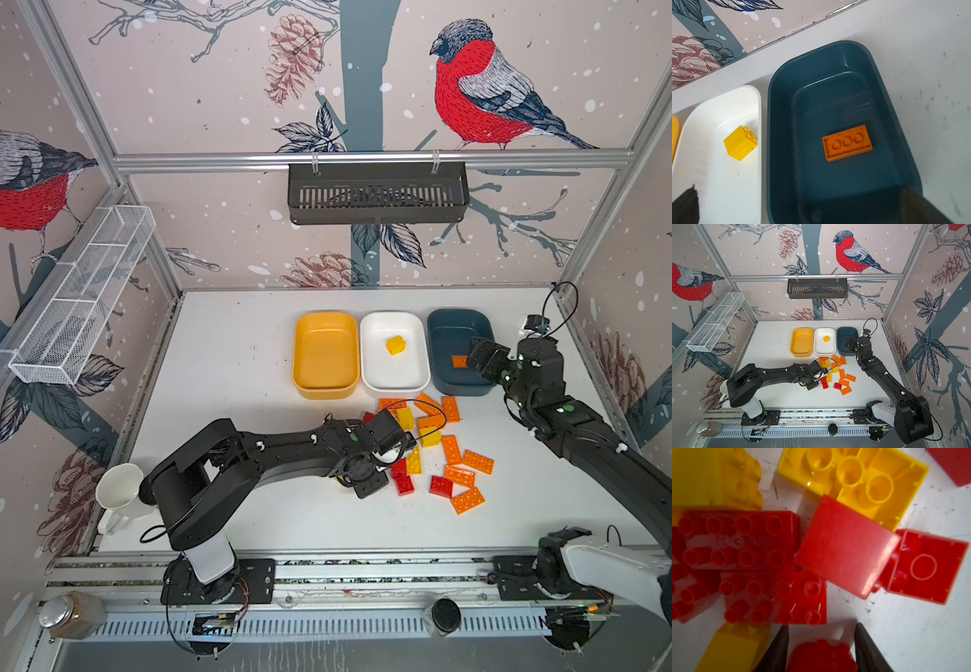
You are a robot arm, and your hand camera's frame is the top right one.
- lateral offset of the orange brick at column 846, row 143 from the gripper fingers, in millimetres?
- 64 mm to the right.
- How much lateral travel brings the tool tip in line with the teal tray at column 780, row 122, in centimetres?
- 3.1 cm to the left.
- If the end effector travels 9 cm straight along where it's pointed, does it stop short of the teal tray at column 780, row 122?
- Yes.
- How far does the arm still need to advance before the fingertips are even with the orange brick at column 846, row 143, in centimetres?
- Around 15.8 cm.
